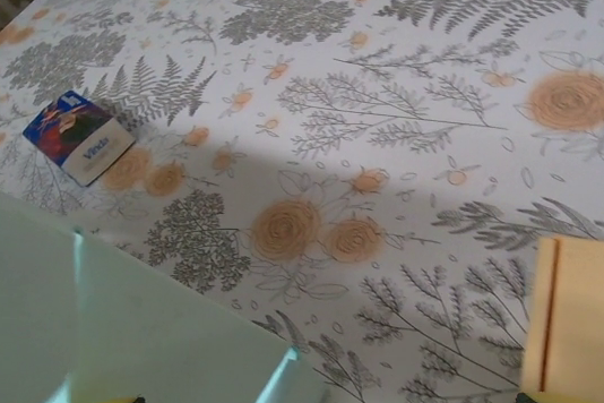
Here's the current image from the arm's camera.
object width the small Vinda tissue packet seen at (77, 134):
5 centimetres
